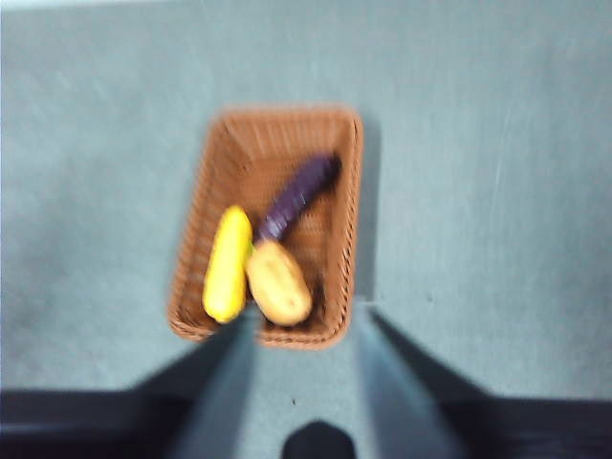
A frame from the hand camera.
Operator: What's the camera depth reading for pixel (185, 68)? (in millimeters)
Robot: 681 millimetres.
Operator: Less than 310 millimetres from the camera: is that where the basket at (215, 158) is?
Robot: No.
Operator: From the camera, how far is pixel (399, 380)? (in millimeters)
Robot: 91 millimetres.
